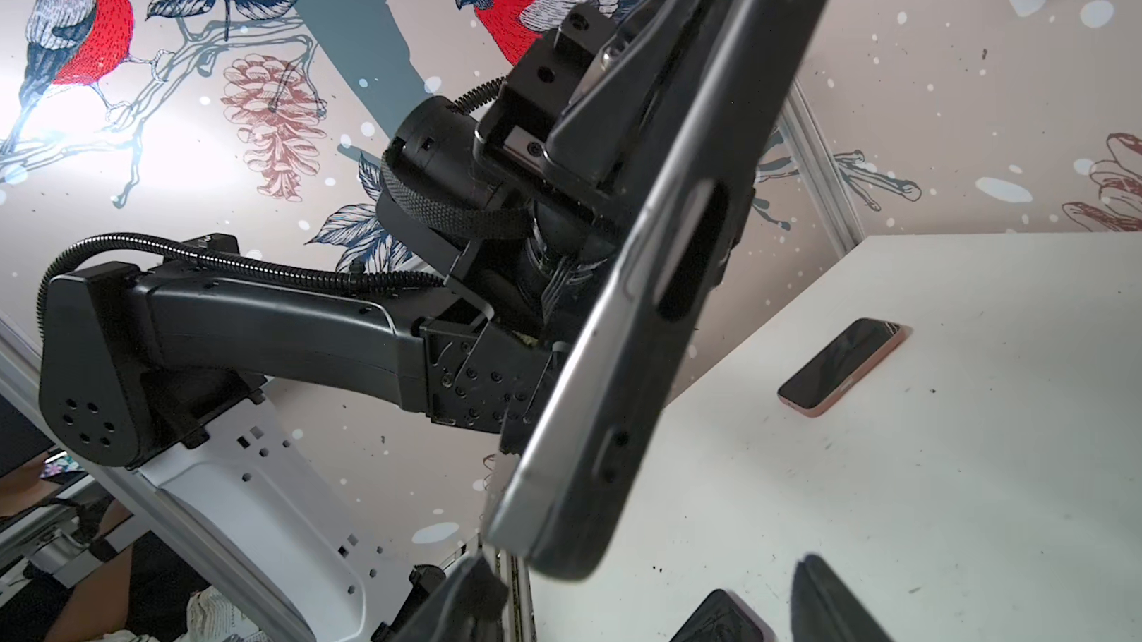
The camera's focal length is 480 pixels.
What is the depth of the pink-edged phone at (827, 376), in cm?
55.9
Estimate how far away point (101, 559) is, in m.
0.678
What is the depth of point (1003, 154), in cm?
56.6
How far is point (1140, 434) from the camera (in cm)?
32.3
